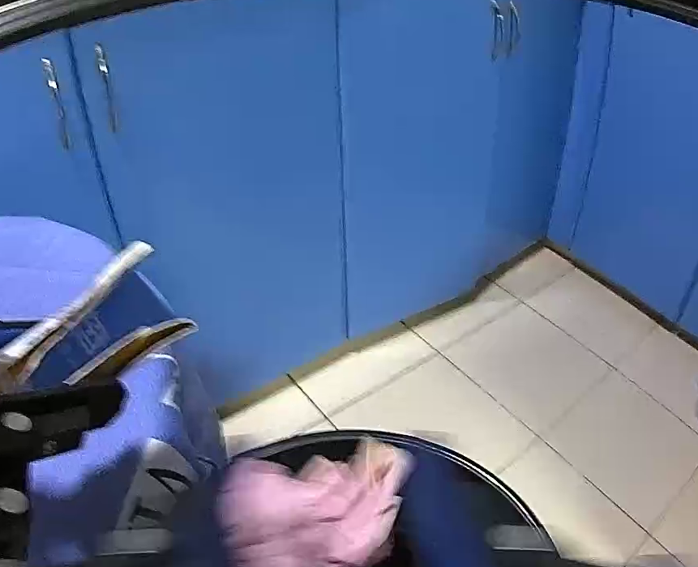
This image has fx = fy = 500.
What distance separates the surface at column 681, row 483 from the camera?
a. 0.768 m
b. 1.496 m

a

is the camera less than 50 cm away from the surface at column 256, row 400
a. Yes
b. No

b

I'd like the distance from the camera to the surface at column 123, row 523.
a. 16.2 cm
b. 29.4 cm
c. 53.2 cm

a

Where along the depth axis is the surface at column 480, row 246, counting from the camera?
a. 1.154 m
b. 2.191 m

a

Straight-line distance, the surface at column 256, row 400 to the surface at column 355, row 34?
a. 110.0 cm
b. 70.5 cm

b

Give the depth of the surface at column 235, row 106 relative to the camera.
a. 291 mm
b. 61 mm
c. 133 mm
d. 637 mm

d

